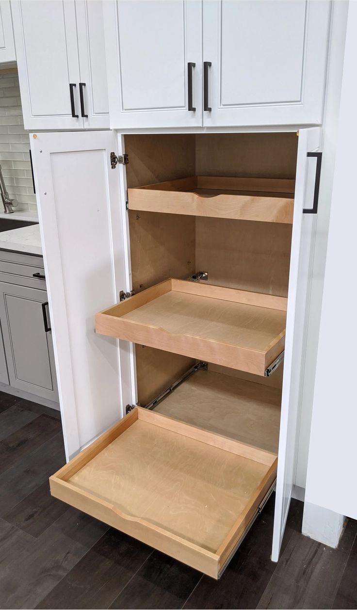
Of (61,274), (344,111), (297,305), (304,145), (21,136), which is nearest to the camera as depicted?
(344,111)

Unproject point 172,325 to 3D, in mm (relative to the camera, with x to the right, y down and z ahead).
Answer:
(-22, 80, 1760)

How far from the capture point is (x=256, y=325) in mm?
1750

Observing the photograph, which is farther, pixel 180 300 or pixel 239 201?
pixel 180 300

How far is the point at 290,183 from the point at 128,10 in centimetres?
88

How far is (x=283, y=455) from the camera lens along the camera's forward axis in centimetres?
140

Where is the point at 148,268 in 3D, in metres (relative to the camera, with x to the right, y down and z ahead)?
(-0.13, -0.16, 2.02)

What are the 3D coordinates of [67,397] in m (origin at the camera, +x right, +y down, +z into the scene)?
(-0.41, 0.34, 1.70)

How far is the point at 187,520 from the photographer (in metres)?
1.48

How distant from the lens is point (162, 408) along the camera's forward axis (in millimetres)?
2178

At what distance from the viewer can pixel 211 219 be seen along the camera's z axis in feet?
7.39

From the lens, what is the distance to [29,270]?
214 centimetres

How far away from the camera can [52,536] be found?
5.60 feet

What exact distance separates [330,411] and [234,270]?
160cm

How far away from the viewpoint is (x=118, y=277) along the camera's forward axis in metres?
1.85

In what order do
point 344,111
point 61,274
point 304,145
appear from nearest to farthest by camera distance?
point 344,111, point 304,145, point 61,274

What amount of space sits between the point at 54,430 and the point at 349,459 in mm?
1889

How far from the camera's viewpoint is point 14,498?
1889 millimetres

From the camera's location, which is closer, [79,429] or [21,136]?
[79,429]

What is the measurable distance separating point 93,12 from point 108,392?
1.48 m

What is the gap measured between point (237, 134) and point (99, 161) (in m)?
0.72

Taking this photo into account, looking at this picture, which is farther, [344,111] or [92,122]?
[92,122]

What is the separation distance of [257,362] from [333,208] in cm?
86
